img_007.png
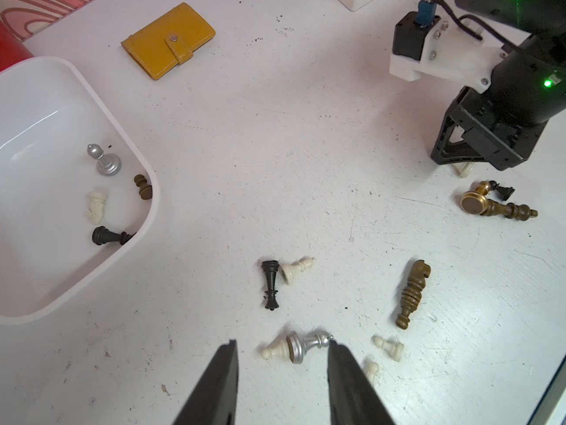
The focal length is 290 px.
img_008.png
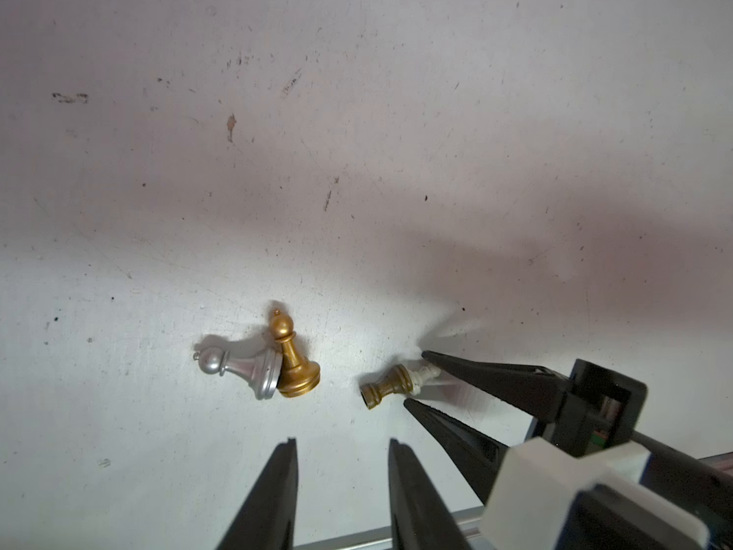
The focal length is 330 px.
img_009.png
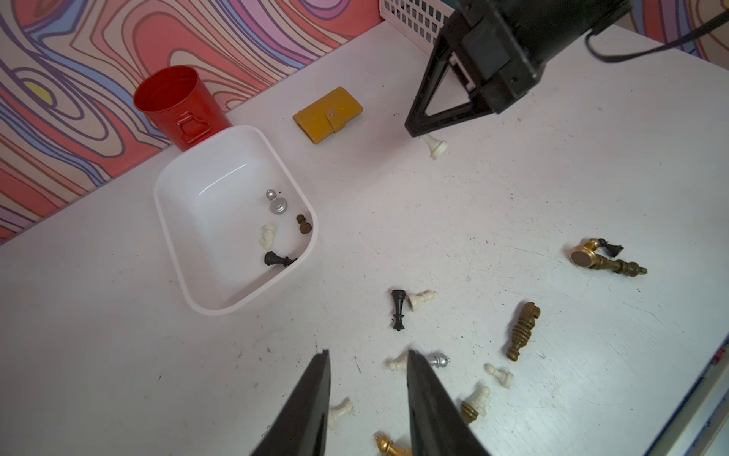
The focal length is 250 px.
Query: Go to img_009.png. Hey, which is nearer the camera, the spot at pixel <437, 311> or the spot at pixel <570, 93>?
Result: the spot at pixel <437, 311>
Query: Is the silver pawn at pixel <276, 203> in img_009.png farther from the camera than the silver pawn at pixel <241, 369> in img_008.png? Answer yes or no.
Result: yes
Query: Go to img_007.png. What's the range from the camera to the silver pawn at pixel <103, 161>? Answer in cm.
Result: 32.0 cm
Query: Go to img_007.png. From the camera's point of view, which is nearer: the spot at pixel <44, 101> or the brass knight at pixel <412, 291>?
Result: the brass knight at pixel <412, 291>
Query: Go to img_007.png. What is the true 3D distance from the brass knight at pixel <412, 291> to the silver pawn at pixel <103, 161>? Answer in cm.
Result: 34.4 cm
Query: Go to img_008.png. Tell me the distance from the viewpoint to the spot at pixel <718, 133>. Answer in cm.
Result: 32.1 cm
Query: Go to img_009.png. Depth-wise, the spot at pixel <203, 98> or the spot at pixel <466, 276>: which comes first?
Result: the spot at pixel <466, 276>
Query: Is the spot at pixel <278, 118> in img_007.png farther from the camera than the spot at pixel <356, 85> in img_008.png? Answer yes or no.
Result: yes
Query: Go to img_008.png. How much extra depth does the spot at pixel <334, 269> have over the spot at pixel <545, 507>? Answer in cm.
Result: 7.4 cm
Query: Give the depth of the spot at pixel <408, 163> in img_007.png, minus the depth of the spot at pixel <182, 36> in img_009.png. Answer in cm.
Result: -7.9 cm
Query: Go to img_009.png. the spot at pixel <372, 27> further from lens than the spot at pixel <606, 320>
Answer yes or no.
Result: yes
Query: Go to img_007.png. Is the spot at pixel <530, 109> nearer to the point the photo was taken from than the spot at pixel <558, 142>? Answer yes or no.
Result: yes
